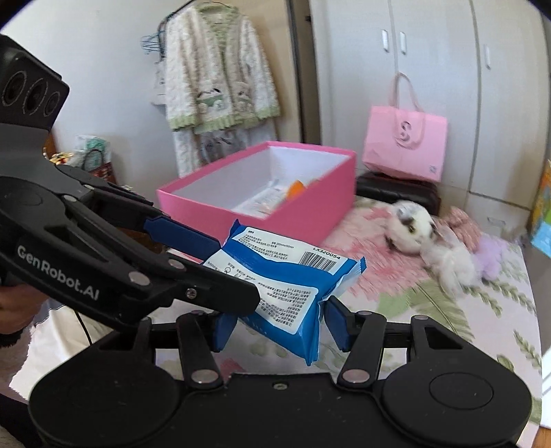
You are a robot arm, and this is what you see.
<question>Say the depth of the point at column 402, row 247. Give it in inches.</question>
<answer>13.4 inches</answer>
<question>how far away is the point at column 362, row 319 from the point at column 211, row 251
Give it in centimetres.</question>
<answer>12.5 centimetres</answer>
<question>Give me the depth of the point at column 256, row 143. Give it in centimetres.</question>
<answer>132.4 centimetres</answer>
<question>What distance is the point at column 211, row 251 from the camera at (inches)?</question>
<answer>7.4 inches</answer>
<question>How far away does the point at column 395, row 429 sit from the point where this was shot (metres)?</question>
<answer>0.037 metres</answer>
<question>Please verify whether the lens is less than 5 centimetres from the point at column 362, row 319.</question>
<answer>no</answer>
